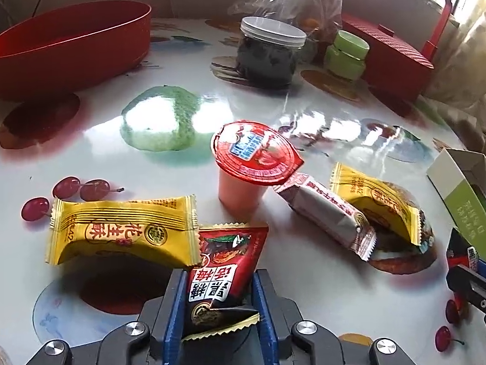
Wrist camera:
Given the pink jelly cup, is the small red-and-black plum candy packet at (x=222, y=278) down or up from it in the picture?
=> down
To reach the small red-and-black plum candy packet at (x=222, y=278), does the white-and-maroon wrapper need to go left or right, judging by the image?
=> left
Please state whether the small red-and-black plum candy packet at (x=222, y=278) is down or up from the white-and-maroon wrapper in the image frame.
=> down
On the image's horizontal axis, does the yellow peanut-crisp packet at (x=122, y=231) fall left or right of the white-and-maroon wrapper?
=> left
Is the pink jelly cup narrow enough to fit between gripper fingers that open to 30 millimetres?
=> No
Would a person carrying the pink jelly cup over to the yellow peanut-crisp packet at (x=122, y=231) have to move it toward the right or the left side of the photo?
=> left
